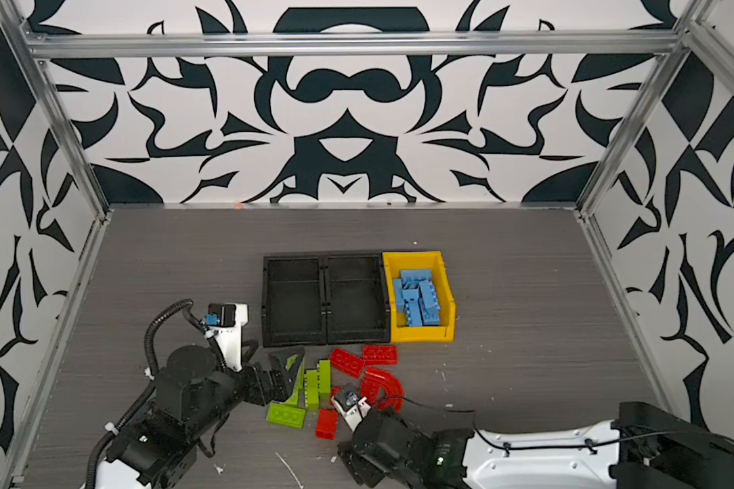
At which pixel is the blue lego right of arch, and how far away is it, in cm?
(430, 314), 102.4 cm
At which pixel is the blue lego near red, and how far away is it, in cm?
(427, 295), 101.6 cm
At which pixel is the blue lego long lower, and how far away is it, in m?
(407, 296), 1.029 m
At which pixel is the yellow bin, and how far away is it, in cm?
(401, 332), 97.8 cm
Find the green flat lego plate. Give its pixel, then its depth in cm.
(299, 397), 91.5 cm
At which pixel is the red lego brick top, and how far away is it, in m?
(372, 355), 0.973 m
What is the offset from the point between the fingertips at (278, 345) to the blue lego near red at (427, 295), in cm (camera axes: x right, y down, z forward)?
27.6, -6.2, 22.6
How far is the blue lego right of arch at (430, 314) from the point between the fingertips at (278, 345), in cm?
36.8
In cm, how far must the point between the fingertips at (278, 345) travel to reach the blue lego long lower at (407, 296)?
34.4
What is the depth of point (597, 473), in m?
0.475
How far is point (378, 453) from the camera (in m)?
0.649
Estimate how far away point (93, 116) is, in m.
1.087
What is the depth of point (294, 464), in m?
0.864
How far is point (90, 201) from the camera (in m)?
1.238
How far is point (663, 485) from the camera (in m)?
0.440
